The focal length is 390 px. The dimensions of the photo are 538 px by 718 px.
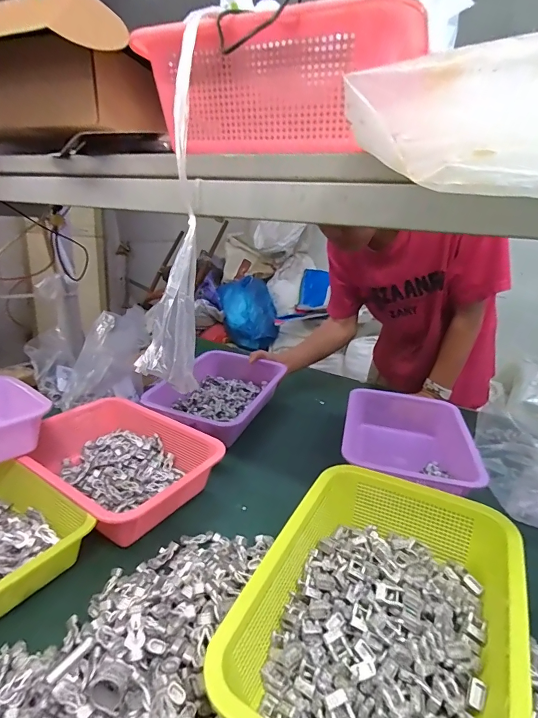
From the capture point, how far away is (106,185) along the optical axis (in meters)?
0.406

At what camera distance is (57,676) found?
13.15 inches

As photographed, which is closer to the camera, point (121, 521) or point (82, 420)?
point (121, 521)

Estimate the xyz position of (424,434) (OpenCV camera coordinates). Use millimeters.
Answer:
(327, 160, 815)

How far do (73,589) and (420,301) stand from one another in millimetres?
819

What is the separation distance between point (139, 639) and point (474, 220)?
43.7 centimetres

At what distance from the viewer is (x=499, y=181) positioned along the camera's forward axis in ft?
0.647

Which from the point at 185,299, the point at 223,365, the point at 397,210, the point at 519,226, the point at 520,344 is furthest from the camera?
the point at 520,344

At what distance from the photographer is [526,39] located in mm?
193

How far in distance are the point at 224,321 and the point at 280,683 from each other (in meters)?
1.570

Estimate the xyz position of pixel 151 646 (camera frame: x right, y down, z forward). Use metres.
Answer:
(-0.103, 0.251, 0.340)

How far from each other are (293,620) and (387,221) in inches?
12.85

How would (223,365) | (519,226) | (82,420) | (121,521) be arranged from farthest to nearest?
(223,365) → (82,420) → (121,521) → (519,226)

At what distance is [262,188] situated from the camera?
32.5cm

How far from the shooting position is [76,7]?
371 millimetres

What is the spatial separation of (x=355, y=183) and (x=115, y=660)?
0.439 m

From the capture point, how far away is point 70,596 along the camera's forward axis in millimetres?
462

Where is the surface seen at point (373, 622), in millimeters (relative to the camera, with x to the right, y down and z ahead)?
(86, 215, 317)

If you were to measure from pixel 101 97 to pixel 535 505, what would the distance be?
82.4 centimetres

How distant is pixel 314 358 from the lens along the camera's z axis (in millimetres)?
1016

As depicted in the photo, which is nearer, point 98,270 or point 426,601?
point 426,601

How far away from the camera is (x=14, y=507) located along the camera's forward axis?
1.843 feet

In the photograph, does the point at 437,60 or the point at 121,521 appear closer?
the point at 437,60
